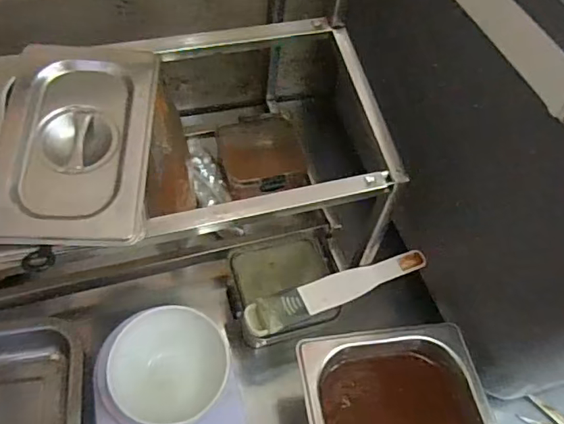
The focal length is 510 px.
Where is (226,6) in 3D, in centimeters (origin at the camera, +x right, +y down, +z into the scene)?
(-7.3, -26.8, 65.2)

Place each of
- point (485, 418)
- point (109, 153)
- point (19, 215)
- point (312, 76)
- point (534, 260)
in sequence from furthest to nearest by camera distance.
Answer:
point (312, 76) > point (534, 260) > point (485, 418) > point (109, 153) > point (19, 215)

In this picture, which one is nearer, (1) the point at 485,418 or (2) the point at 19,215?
(2) the point at 19,215

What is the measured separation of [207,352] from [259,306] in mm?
69

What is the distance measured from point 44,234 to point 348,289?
1.009ft

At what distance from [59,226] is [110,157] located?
6.6 centimetres

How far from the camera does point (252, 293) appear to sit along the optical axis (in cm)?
61.7

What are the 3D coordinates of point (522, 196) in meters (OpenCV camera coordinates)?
(0.258, -0.018, 0.558)

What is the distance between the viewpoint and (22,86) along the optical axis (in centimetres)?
41.5

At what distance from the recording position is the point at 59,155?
388 mm

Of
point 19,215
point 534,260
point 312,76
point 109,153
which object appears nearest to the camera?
point 19,215

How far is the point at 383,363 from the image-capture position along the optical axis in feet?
1.67

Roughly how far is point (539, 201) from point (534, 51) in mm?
230

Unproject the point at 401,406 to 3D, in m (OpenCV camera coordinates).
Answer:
(0.110, 0.180, 0.490)

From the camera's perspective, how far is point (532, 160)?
0.55m

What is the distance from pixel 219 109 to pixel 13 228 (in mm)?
459

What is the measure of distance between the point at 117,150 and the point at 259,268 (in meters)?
0.27

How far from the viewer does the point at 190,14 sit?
2.128ft

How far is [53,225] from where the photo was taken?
0.37 metres

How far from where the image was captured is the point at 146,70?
42.5cm

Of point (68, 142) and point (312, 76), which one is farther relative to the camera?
point (312, 76)

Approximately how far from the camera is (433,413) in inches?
18.89

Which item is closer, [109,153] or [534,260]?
[109,153]
